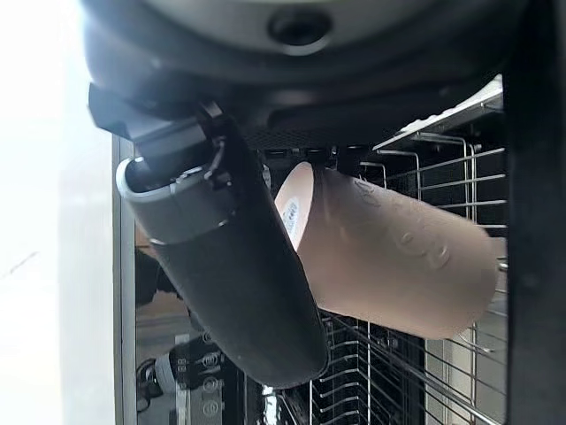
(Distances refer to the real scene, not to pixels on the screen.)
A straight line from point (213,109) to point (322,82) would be 22 mm long.
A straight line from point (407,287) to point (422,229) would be 22 mm long.
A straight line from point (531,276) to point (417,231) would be 52 mm long.
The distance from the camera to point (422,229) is 102 mm.
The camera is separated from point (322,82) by 50 mm.
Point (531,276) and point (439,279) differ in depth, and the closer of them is point (531,276).
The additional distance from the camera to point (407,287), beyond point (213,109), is 46 mm.
